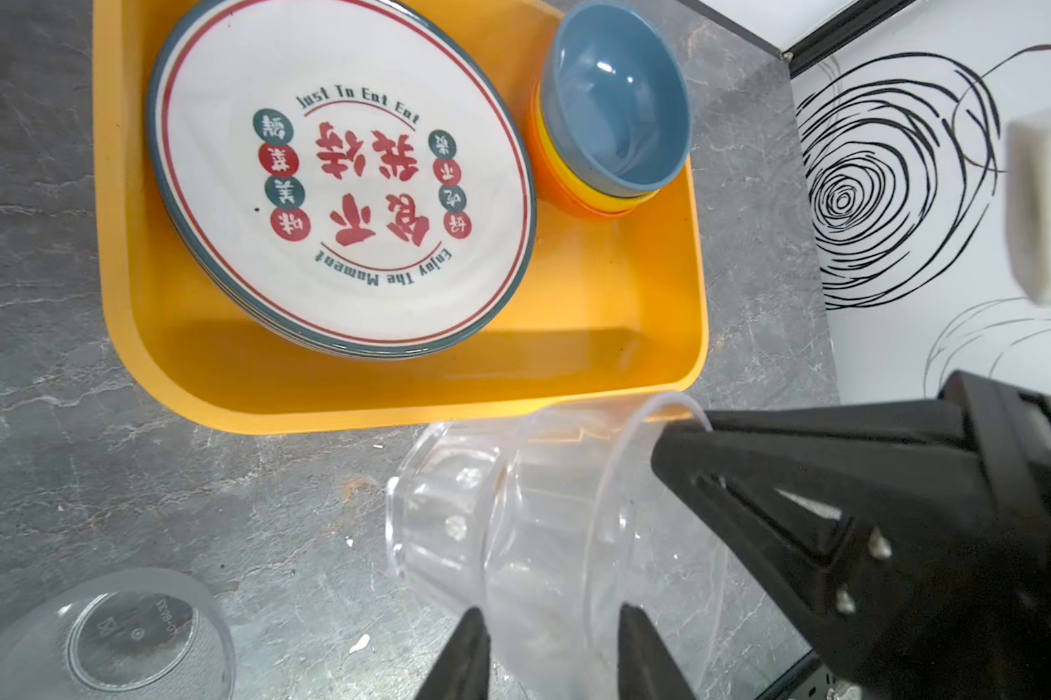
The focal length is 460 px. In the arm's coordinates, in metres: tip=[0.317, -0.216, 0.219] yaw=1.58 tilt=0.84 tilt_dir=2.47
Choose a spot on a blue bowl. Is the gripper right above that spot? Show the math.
Blue bowl: pixel (613, 80)
Where the gripper would land: (335, 510)
Offset right in the image ≈ 0.151 m
Offset up in the image ≈ 0.276 m
Image right, in the arm's axes = (cos(yaw), sin(yaw)) = (cos(1.58), sin(1.58)) = (-0.009, 1.000)
Image up, in the arm's axes = (-sin(yaw), cos(yaw)) = (-1.000, -0.009)
Move = offset right · image right + offset up · image up = 0.151 · (-0.009, 1.000) + 0.276 · (-1.000, -0.009) = (-0.277, 0.149) m
Target = tip + move = (0.317, -0.216) + (-0.277, 0.149) = (0.040, -0.067) m
Distance to move = √((-0.277)² + 0.149²) = 0.315 m
Lined up (within 0.02 m)? 0.315 ≥ 0.02, so no
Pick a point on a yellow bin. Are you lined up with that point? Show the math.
Yellow bin: pixel (599, 329)
Where the gripper would land: (335, 510)
Offset right in the image ≈ 0.196 m
Offset up in the image ≈ 0.123 m
Image right, in the arm's axes = (cos(yaw), sin(yaw)) = (cos(1.58), sin(1.58)) = (-0.009, 1.000)
Image up, in the arm's axes = (-sin(yaw), cos(yaw)) = (-1.000, -0.009)
Move = offset right · image right + offset up · image up = 0.196 · (-0.009, 1.000) + 0.123 · (-1.000, -0.009) = (-0.125, 0.195) m
Target = tip + move = (0.317, -0.216) + (-0.125, 0.195) = (0.192, -0.021) m
Distance to move = √((-0.125)² + 0.195²) = 0.232 m
Lined up (within 0.02 m)? 0.232 ≥ 0.02, so no
